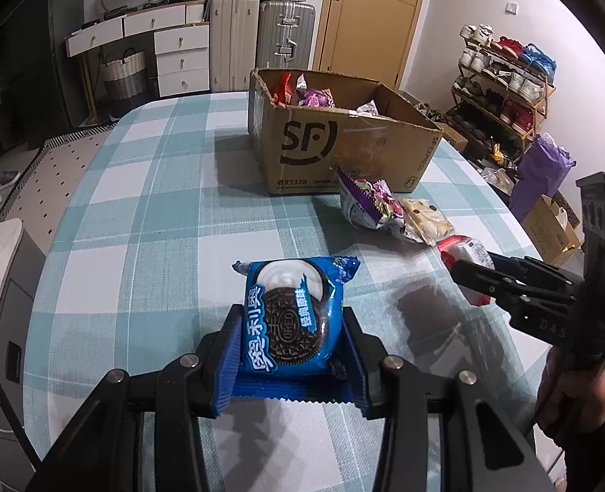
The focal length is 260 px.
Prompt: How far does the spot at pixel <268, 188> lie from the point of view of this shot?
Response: 31.9 centimeters

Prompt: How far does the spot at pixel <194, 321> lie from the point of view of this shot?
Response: 20.8 centimeters

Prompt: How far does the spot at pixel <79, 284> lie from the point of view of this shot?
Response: 19.9 centimeters

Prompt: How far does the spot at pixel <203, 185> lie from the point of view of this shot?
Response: 32.2 centimeters

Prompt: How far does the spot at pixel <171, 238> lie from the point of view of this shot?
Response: 25.9 centimeters

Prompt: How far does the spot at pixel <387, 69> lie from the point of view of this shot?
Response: 228.4 centimeters

